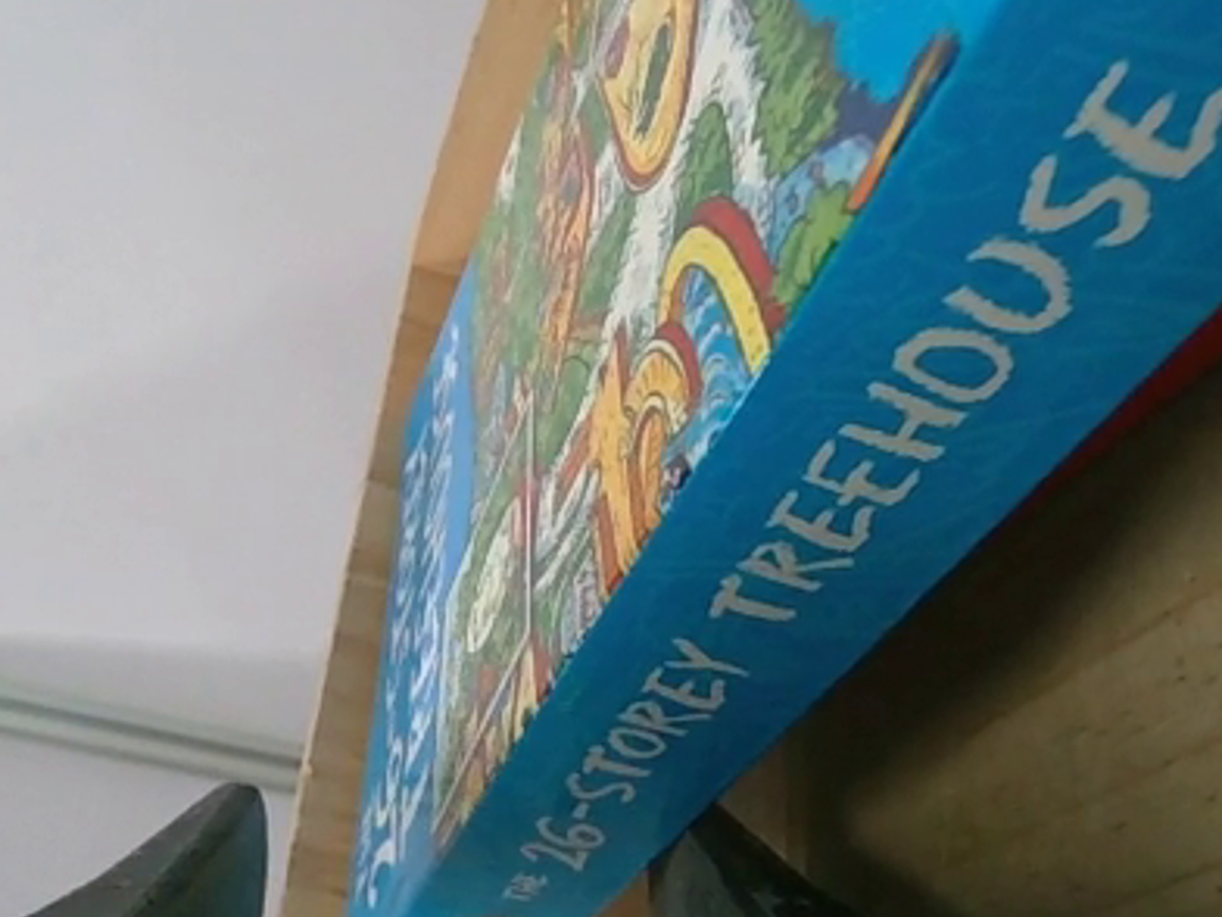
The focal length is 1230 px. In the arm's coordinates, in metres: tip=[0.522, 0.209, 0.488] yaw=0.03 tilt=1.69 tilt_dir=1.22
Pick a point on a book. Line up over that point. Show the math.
Book: pixel (893, 166)
Going straight down, the gripper lands at: (455, 803)
Offset right in the picture ~ 0.083 m
Offset up in the picture ~ -0.061 m (as if seen from straight overhead; perspective puts the point's pixel above the landing spot)
Picture right, in the arm's axes = (cos(yaw), sin(yaw)) = (cos(0.03), sin(0.03)) = (1.000, 0.030)
Picture up, in the arm's axes = (-sin(yaw), cos(yaw)) = (-0.030, 1.000)
Move = offset right * picture right + offset up * picture up = 0.083 * (1.000, 0.030) + (-0.061) * (-0.030, 1.000) = (0.085, -0.059) m
Goal = tip + move = (0.522, 0.209) + (0.085, -0.059) = (0.607, 0.150) m
Length of the move = sqrt(0.085**2 + (-0.059)**2) = 0.103 m
Already lined up (within 0.02 m)? 0.103 >= 0.02, so no
